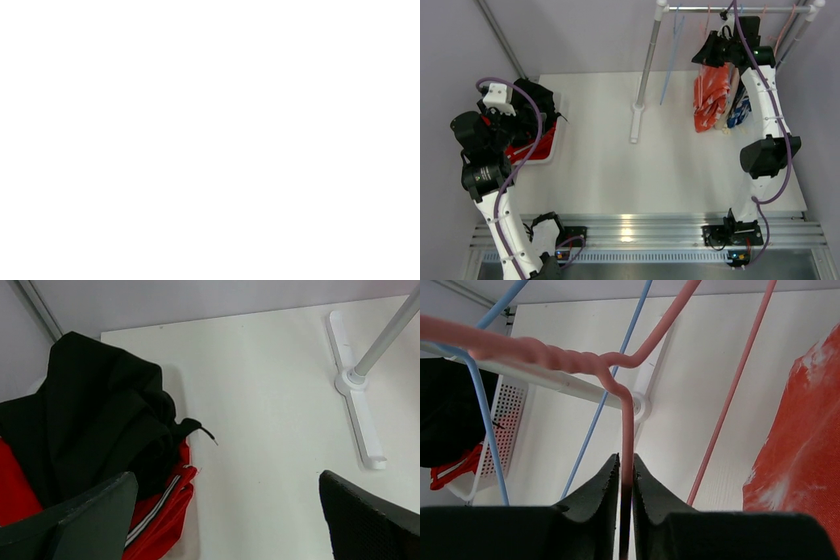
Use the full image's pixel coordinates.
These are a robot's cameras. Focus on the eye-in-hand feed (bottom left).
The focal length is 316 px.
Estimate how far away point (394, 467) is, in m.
0.55
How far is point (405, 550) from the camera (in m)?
0.08
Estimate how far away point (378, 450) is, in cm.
53.8
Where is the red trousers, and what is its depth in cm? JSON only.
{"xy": [1, 483], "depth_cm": 37.4}
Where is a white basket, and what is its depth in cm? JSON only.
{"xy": [180, 555], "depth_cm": 48.0}
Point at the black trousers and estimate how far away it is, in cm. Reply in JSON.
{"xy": [97, 419], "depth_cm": 37.3}
